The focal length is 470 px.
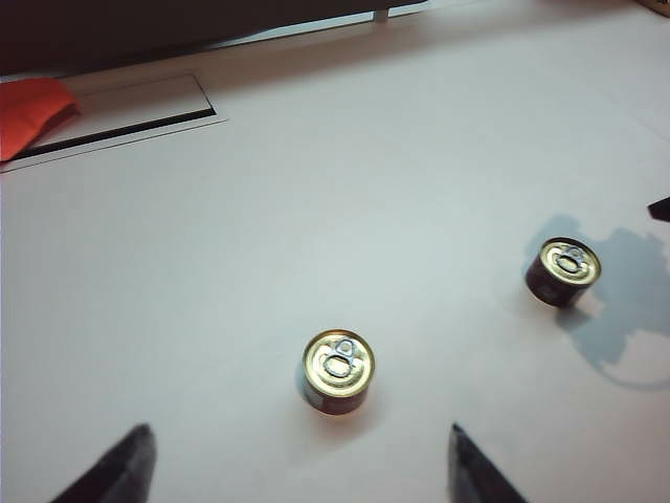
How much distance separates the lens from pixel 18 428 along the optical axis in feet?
1.113

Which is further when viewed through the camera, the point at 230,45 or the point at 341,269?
the point at 230,45

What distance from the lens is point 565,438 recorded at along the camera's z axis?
0.369 m

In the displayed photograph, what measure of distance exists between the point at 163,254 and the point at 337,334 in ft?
0.672

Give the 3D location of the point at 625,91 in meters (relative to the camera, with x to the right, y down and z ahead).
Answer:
(0.408, -0.233, 0.691)

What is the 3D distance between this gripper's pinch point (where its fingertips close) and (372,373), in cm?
23.5

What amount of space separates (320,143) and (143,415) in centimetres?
34.9

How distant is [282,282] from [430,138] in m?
0.278

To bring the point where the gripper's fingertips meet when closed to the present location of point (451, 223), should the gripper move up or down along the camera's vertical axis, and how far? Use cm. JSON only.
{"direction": "up", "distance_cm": 6.9}

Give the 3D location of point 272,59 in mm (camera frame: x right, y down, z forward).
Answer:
(-99, -270, 666)

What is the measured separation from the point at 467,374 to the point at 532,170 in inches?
11.33

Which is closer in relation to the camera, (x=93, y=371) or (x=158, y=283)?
(x=93, y=371)

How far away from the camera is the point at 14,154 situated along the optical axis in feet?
1.635

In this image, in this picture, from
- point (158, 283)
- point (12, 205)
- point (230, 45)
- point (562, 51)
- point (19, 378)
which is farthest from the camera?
point (562, 51)

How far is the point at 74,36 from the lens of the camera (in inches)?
21.99

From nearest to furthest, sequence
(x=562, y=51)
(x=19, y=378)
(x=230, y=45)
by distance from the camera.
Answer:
(x=19, y=378)
(x=230, y=45)
(x=562, y=51)

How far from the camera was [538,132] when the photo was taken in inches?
24.05

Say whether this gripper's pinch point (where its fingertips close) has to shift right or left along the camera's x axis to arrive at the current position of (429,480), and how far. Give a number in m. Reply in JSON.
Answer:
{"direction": "right", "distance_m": 0.071}

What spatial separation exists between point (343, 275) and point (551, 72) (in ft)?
1.616

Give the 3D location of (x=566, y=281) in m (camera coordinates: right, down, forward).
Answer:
(0.194, 0.025, 0.416)

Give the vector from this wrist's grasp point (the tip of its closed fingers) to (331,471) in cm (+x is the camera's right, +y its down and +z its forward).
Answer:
(0.0, 11.7, 24.5)

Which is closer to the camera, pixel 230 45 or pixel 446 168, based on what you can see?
pixel 446 168

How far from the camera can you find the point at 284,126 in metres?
0.577

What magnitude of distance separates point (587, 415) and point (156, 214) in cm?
42.7

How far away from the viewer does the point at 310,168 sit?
535 mm

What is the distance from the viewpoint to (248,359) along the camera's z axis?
1.269 ft

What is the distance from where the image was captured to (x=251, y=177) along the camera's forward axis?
20.39 inches
